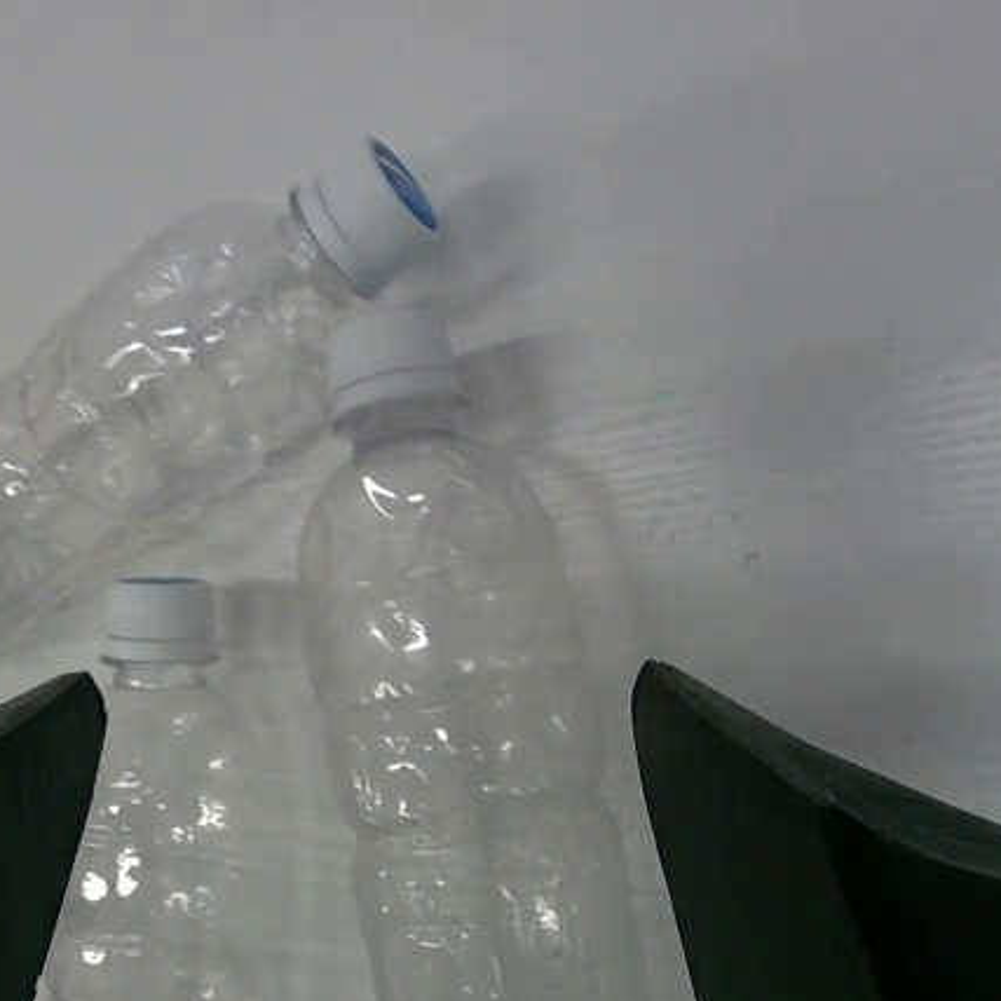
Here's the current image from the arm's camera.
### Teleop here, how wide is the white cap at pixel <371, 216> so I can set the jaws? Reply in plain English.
The real width of the white cap at pixel <371, 216> is roughly 0.027 m.

